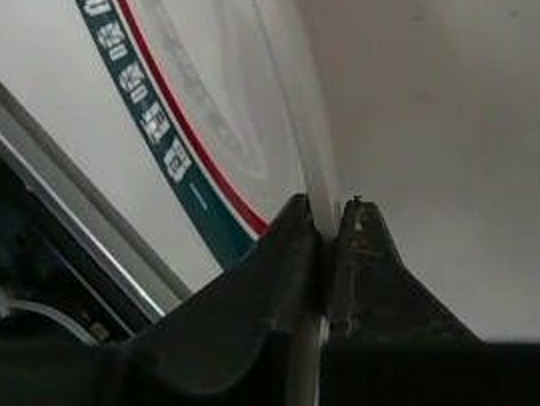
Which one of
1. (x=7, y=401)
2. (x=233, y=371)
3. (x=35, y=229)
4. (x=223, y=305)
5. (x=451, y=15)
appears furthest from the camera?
(x=35, y=229)

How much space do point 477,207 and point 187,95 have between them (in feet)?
0.29

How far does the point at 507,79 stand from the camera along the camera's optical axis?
7.48 inches

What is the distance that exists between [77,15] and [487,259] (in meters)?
0.15

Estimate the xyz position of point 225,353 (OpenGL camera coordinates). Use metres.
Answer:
(-0.004, -0.015, -0.080)

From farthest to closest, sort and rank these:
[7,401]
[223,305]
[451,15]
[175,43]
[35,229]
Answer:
[35,229] > [175,43] > [451,15] > [223,305] > [7,401]

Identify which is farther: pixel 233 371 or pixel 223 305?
pixel 223 305

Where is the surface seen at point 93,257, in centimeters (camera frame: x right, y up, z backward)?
(-7.0, -2.1, -32.8)

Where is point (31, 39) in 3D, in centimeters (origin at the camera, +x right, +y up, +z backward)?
(-8.3, 5.8, -28.1)

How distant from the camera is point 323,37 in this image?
8.37 inches

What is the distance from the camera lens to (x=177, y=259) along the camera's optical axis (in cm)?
29.7

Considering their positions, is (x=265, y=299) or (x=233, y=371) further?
(x=265, y=299)

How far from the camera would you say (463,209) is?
0.22m

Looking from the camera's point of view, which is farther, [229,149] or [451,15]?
[229,149]

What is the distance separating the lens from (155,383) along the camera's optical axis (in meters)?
0.04

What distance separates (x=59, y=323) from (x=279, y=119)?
15.5cm

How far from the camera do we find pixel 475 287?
0.748ft

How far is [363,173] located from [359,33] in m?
0.04

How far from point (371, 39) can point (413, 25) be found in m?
0.01

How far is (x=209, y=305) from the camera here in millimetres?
95

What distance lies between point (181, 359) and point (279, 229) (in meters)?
0.05

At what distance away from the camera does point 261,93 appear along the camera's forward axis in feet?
0.71

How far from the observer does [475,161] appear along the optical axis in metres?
0.21
